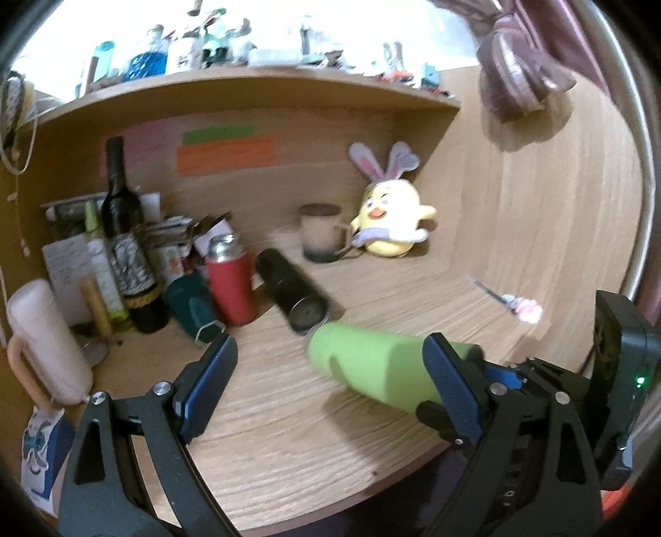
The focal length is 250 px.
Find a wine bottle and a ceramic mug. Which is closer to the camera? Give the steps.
Wine bottle: at (123, 231), depth ≈ 25.1 cm
Ceramic mug: at (320, 237), depth ≈ 51.9 cm
Depths: 25.1 < 51.9
Closer: wine bottle
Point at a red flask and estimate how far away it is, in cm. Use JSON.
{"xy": [229, 281], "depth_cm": 31.8}
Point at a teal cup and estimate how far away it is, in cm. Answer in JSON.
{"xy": [191, 305], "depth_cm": 29.7}
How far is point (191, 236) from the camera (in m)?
0.387
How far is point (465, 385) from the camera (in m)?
0.071
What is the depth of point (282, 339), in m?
0.330
